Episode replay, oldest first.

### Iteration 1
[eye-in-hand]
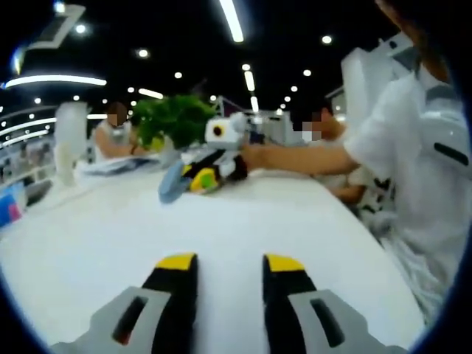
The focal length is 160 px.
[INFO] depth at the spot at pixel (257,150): 37.1 cm
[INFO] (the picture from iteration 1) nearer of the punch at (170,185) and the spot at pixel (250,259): the spot at pixel (250,259)

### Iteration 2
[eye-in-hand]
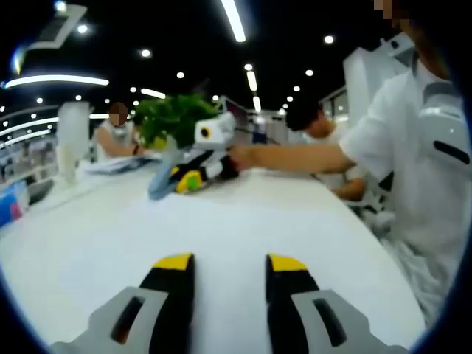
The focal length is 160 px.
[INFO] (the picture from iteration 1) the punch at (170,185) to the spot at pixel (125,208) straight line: 8.6 cm
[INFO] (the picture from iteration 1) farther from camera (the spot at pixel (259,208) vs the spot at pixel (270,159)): the spot at pixel (270,159)

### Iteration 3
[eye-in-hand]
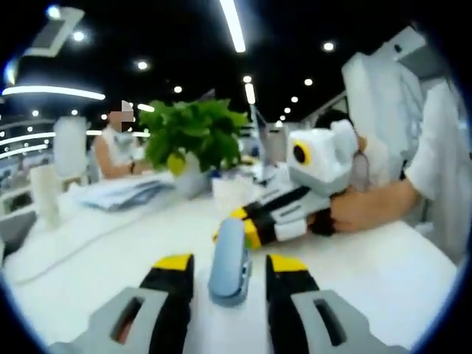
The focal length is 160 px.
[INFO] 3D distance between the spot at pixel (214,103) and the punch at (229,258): 39.5 cm
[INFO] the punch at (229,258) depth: 9.9 cm

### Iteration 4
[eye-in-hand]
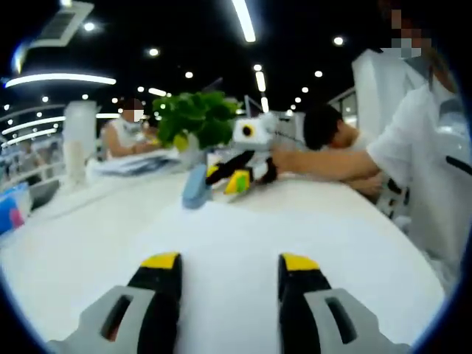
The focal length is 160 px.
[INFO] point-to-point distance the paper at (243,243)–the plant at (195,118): 34.8 cm
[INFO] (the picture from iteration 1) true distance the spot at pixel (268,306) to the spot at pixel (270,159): 33.5 cm
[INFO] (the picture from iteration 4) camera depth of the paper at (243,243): 14.5 cm
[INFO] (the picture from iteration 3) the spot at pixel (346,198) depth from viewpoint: 15.4 cm
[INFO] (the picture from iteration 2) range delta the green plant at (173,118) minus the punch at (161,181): 19.8 cm
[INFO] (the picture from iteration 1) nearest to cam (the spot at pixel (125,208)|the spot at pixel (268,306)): the spot at pixel (268,306)
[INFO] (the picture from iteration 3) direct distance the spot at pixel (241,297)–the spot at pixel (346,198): 15.9 cm
